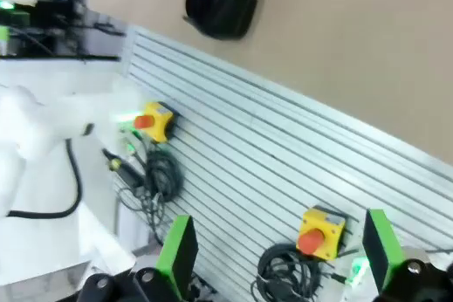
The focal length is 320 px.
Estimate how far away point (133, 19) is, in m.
0.642
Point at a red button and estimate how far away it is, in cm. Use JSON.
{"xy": [312, 240], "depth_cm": 51.9}
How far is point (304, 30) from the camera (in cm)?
43.7
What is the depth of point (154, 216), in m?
0.876
